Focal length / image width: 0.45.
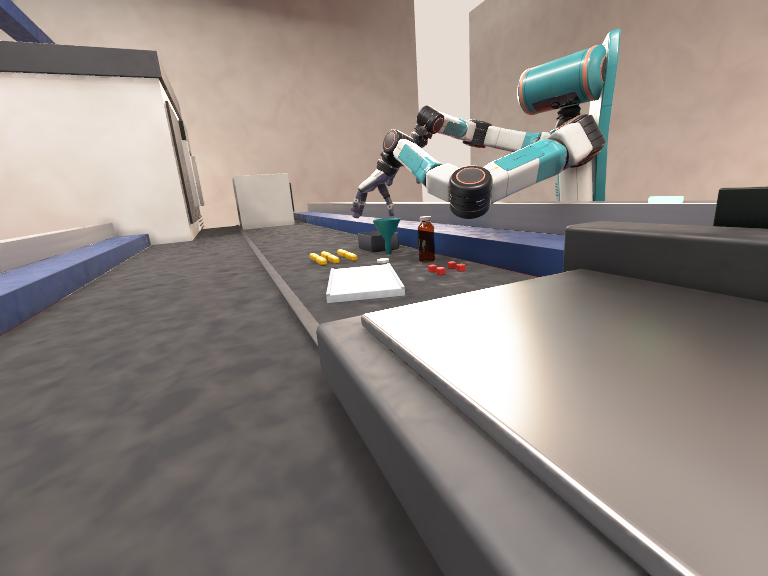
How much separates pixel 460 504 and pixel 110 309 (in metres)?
0.918

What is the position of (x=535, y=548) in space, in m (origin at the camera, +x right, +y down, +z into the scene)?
(0.057, 0.098, 0.136)

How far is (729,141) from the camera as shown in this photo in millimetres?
3971

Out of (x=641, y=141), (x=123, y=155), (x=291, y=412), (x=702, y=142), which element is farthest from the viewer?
(x=641, y=141)

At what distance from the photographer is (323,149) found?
18.401 feet

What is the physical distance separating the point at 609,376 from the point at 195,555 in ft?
0.917

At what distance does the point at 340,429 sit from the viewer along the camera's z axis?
338mm

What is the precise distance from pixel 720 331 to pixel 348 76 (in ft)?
20.475

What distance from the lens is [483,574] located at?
0.472 feet

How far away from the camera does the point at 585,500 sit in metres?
0.142

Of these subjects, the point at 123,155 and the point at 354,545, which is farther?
the point at 123,155

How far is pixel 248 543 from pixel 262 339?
0.363 meters

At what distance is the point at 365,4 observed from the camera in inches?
213.23

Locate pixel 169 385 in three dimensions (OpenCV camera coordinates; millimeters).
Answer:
(-263, 120, 445)

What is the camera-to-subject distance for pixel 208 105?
16.044 feet

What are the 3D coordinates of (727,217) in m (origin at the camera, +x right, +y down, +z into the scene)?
(0.365, -0.075, 0.386)

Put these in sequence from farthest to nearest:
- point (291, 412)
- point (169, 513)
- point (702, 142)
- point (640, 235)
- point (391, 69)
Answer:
point (391, 69) → point (702, 142) → point (640, 235) → point (291, 412) → point (169, 513)

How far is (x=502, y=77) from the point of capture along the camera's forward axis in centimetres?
677.7

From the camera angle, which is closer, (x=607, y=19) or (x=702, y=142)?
(x=702, y=142)

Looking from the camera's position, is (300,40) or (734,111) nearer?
(734,111)

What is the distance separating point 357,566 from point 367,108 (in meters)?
6.305

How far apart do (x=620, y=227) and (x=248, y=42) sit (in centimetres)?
593.9

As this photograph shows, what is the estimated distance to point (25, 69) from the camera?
69.73 inches
